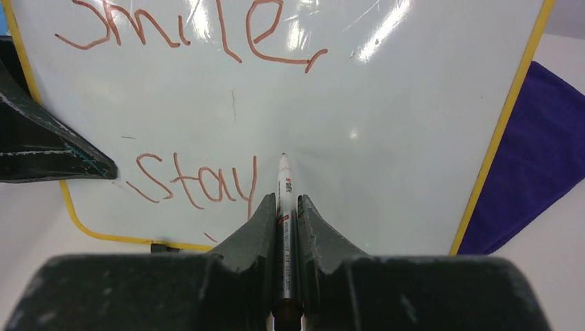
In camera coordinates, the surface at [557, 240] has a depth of 29.6 centimeters.
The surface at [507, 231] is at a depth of 29.1 centimeters.
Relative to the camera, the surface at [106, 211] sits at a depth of 27.0 centimeters.
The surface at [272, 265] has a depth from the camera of 9.9 centimeters.
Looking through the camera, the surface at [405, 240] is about 25.7 centimeters away.
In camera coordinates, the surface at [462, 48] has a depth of 19.1 centimeters.
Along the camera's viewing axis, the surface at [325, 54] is 19.9 centimeters out.
